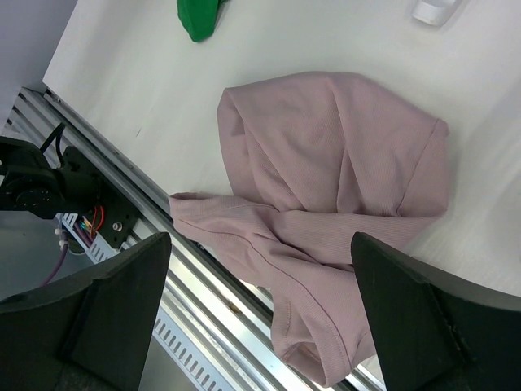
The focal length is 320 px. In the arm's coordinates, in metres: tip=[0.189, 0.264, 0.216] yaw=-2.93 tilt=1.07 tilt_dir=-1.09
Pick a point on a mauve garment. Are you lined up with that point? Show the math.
Mauve garment: at (331, 158)
Spot straight below the gripper: (339, 240)
Gap right in the image ~ -0.010 m
Gap up in the image ~ 0.083 m
Image right, in the arm's axes = (cos(yaw), sin(yaw)) = (cos(-2.93), sin(-2.93)) = (-0.978, -0.210)
Image up, in the arm's axes = (-sin(yaw), cos(yaw)) = (0.210, -0.978)
Move = gap right * image right + gap up * image up = -0.010 * (-0.978, -0.210) + 0.083 * (0.210, -0.978) = (0.027, -0.079) m
New position = tip + move = (0.189, 0.264) + (0.027, -0.079) = (0.216, 0.185) m
Length of the move = sqrt(0.027**2 + (-0.079)**2) = 0.083 m
Lined up (within 0.02 m)? 0.083 >= 0.02, so no
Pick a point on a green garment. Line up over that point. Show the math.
Green garment: at (198, 14)
Spot straight below the gripper: (339, 240)
Gap right in the image ~ -0.170 m
Gap up in the image ~ 0.289 m
Image right, in the arm's axes = (cos(yaw), sin(yaw)) = (cos(-2.93), sin(-2.93)) = (-0.978, -0.210)
Image up, in the arm's axes = (-sin(yaw), cos(yaw)) = (0.210, -0.978)
Move = gap right * image right + gap up * image up = -0.170 * (-0.978, -0.210) + 0.289 * (0.210, -0.978) = (0.227, -0.247) m
New position = tip + move = (0.189, 0.264) + (0.227, -0.247) = (0.416, 0.017) m
Length of the move = sqrt(0.227**2 + (-0.247)**2) = 0.335 m
Already lined up (within 0.02 m)? 0.335 >= 0.02, so no
